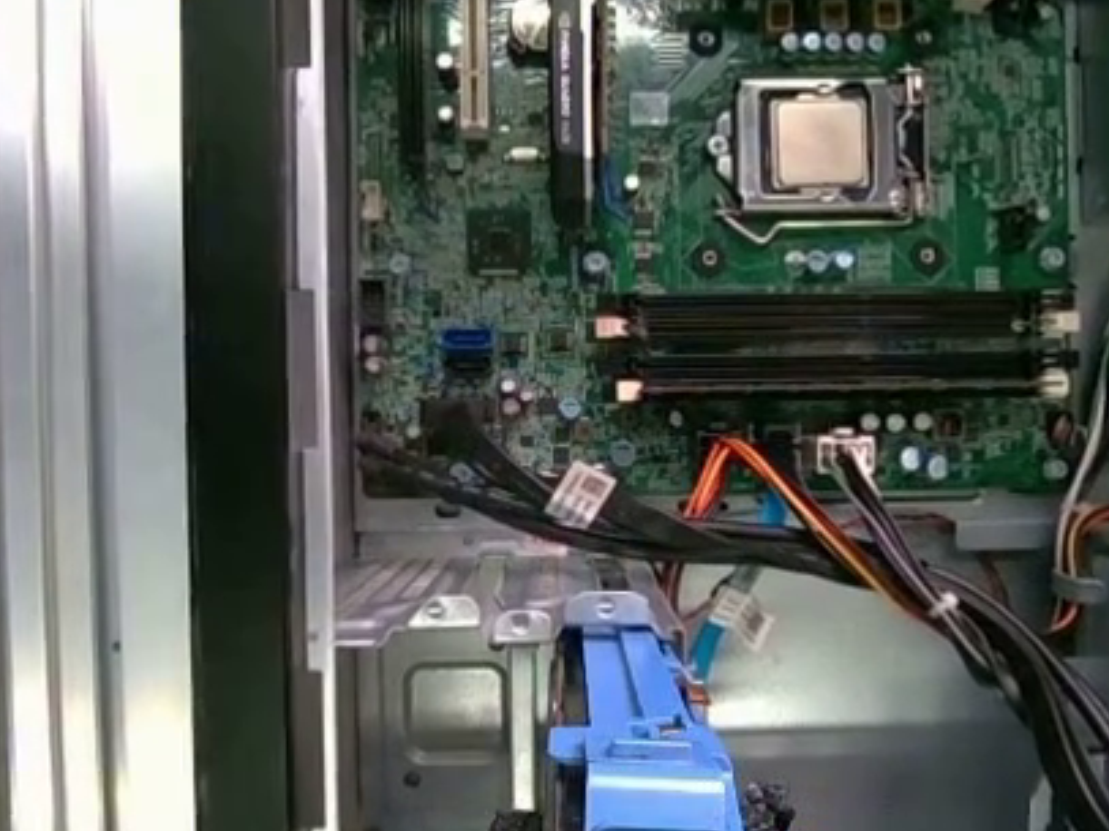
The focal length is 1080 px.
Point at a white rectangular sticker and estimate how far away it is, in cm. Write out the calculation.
Position in the image: (587, 489)
Edge pixels: (563, 525), (596, 469)
Apparent size = sqrt((596 - 563)^2 + (525 - 469)^2) = 65 px
Real size: about 1.9 cm
Depth = focal length * real size / apparent size = 1080 * 1.9 / 65 = 31.6 cm
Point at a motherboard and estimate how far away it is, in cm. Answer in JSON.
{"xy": [715, 66], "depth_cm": 36.7}
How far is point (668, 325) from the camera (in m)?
0.356
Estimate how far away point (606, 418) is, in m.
0.366
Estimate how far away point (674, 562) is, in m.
0.319
